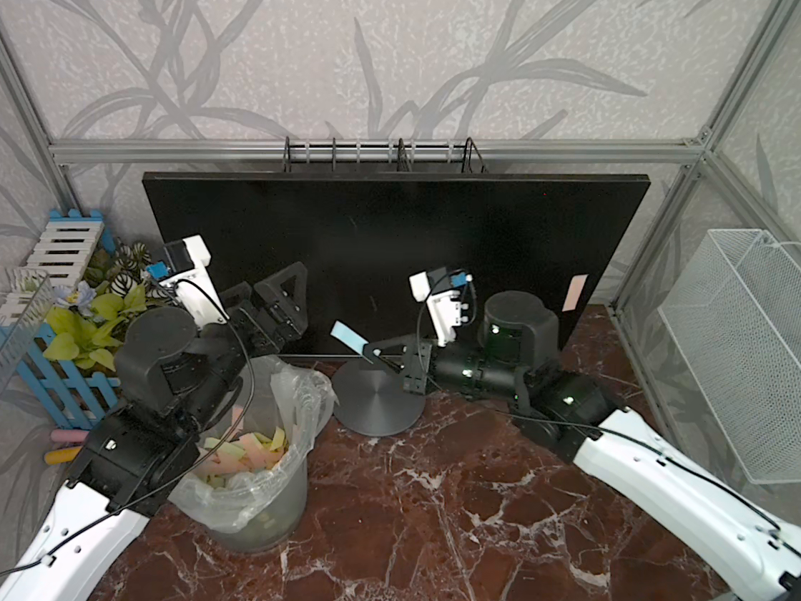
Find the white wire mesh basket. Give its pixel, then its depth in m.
(797, 394), 0.645 m
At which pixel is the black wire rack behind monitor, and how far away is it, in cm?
(295, 152), 95.8 cm
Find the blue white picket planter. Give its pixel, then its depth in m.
(63, 252), 0.957 m
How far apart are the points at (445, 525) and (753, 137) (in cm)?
82.8
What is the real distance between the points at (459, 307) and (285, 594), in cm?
53.4
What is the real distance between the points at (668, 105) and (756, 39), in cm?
13.8
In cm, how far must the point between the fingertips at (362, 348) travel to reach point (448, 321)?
11.3
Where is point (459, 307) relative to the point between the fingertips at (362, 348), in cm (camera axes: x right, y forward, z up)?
11.2, -4.6, 4.9
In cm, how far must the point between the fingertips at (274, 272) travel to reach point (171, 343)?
20.7
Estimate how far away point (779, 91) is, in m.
0.827
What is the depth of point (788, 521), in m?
0.810
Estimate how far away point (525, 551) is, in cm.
87.2
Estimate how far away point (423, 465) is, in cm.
97.5
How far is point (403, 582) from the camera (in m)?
0.841
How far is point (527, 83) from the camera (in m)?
0.899
